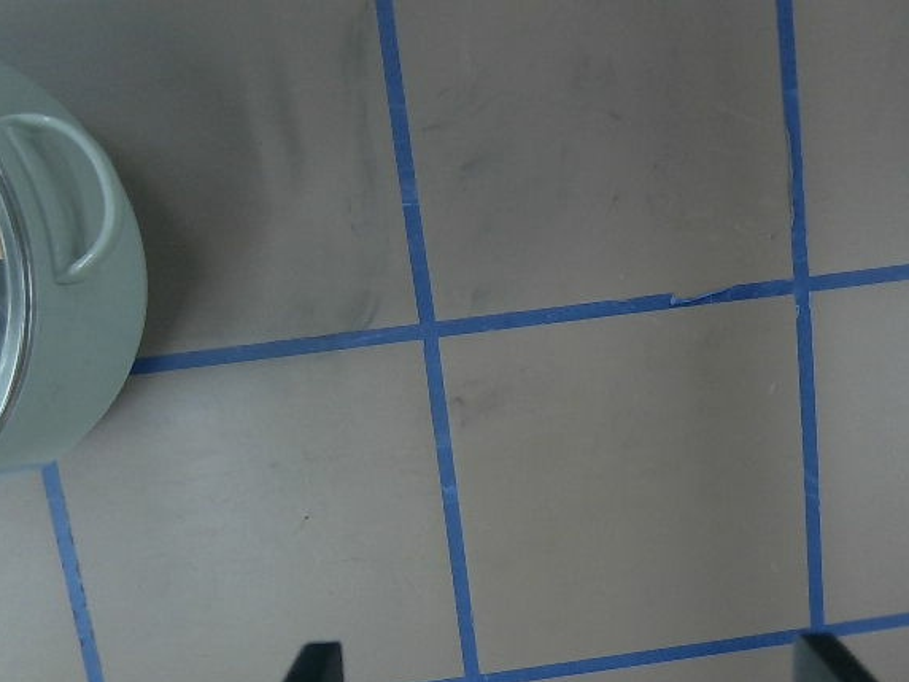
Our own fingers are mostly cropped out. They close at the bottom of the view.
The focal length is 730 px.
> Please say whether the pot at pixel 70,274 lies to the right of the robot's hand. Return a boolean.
False
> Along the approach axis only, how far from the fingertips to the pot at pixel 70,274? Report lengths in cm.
About 17.1 centimetres
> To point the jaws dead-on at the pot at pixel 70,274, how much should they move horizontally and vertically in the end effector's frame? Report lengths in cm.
Left by 20.4 centimetres, up by 9.0 centimetres
